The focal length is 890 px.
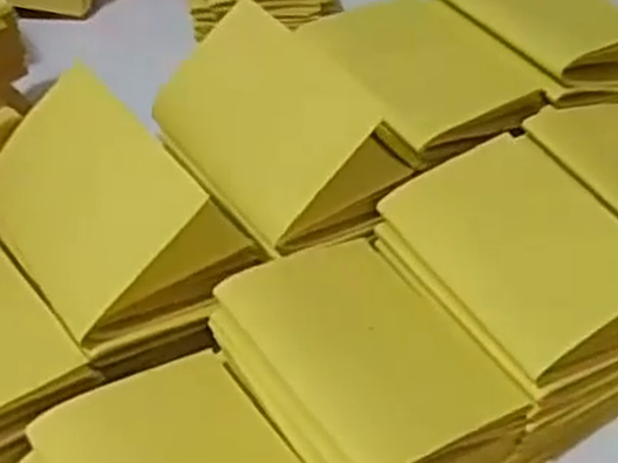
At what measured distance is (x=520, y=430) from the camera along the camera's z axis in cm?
50.6

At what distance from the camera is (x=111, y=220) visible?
2.060 feet

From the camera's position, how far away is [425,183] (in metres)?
0.599

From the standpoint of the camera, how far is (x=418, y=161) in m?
0.595

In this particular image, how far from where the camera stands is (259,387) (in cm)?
50.8

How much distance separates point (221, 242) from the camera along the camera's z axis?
559mm

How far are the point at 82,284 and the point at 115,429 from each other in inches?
6.84

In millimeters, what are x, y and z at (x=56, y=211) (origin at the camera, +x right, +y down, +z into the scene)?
(-169, -14, 620)

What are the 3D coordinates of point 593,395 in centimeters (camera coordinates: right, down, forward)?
(17.6, 10.0, 53.5)

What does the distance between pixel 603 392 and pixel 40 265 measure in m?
0.382

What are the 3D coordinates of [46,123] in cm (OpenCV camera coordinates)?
(-17.4, -7.3, 61.1)

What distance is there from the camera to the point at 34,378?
534 millimetres

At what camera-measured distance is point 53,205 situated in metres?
0.619

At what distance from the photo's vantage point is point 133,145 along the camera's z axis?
62.6cm
